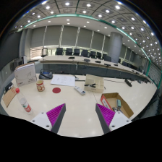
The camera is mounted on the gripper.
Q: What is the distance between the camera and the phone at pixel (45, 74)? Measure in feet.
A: About 2.5 feet.
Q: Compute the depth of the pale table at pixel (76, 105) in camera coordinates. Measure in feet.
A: About 1.6 feet.
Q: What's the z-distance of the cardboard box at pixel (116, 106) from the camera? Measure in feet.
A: About 1.7 feet.
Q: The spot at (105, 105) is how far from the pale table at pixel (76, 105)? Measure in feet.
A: About 0.8 feet.
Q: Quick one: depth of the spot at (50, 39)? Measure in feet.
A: About 12.1 feet.
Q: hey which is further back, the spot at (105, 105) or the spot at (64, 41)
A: The spot at (64, 41).
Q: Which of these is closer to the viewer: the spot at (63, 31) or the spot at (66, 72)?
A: The spot at (66, 72).
